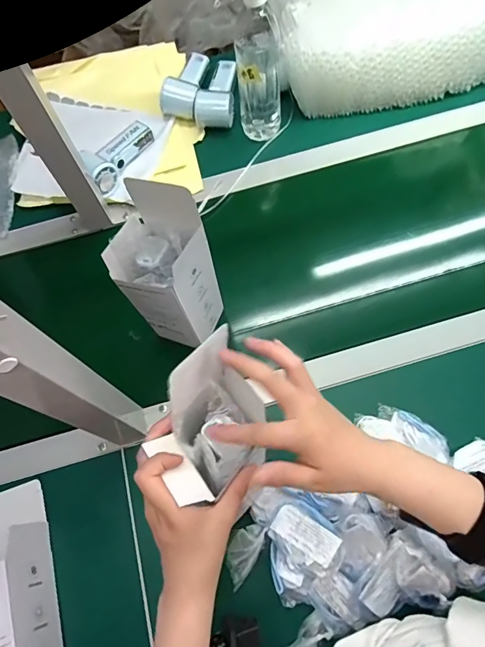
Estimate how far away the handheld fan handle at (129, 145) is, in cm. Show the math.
Edges: (108, 162), (149, 126)
Actual size ~ 9.0 cm
Apparent size = sqrt((149 - 108)**2 + (162 - 126)**2) = 55 px
Focal length ~ 420 px
Depth = focal length * actual size / apparent size = 420 * 9.0 / 55 = 68.7 cm
